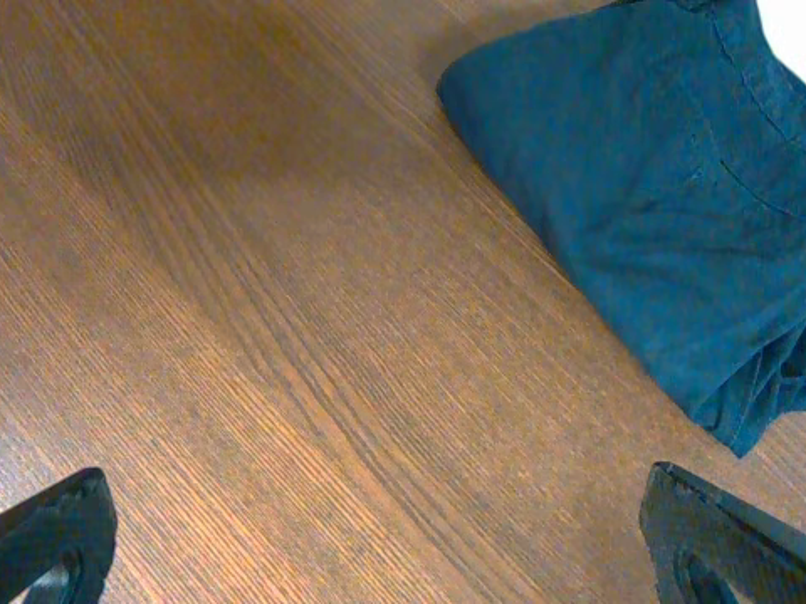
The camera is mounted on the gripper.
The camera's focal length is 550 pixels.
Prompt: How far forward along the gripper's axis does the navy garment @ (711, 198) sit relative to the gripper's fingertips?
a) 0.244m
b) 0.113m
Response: a

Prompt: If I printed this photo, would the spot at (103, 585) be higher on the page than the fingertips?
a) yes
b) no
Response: b

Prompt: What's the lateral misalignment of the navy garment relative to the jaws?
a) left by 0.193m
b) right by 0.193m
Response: b

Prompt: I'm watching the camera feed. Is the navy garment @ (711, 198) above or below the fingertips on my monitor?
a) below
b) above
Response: b

